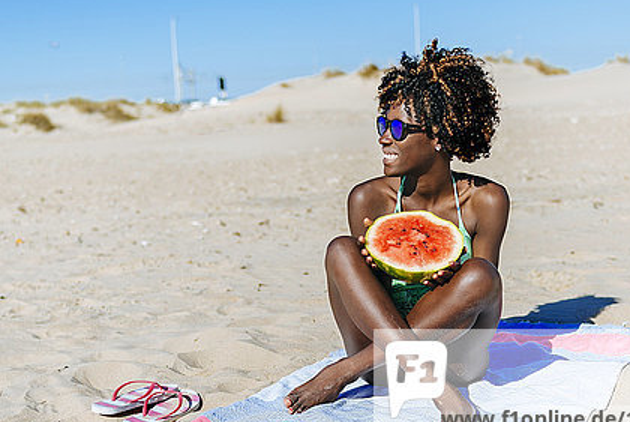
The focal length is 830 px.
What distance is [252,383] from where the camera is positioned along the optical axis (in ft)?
12.9

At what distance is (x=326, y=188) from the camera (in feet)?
36.9

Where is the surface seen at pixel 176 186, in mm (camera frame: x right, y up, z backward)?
(-2006, 347, -11981)

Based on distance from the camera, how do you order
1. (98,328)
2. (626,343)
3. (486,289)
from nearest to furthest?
(486,289) → (626,343) → (98,328)

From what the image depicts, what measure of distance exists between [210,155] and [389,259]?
13320 millimetres

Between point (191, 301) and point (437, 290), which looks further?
point (191, 301)

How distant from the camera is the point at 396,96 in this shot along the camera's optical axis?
354cm

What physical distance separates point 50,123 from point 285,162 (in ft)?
45.3

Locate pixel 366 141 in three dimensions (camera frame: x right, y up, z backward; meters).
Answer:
(1.06, 1.41, -17.12)

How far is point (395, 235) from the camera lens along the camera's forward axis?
350 cm

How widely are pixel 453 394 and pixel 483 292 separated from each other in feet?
1.32

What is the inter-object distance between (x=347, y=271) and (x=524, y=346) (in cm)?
128

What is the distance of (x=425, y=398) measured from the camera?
133 inches

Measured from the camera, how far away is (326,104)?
2700cm

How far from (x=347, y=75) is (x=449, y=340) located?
29.4 m

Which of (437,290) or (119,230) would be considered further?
(119,230)

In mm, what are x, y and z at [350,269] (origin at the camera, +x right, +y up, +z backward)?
(140, -234, -3334)

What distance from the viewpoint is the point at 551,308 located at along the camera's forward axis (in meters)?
5.13

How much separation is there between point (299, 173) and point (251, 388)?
910 cm

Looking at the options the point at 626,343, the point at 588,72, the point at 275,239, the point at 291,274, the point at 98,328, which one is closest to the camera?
the point at 626,343

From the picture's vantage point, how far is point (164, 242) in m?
7.69

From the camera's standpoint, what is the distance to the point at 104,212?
32.3 feet

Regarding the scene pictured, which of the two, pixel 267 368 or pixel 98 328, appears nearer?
pixel 267 368
